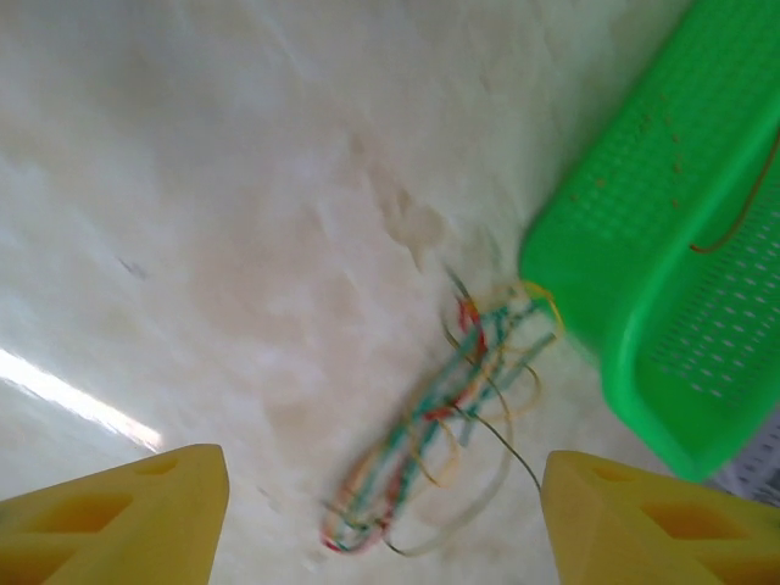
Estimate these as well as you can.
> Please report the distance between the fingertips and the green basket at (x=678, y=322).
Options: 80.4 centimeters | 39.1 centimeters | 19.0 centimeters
39.1 centimeters
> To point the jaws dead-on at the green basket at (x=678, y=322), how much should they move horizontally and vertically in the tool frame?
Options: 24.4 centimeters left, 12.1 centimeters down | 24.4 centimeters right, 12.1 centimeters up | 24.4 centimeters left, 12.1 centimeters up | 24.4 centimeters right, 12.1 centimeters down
24.4 centimeters right, 12.1 centimeters down
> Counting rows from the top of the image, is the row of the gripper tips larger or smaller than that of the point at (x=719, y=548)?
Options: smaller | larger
smaller
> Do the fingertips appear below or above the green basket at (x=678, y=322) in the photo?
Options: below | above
below
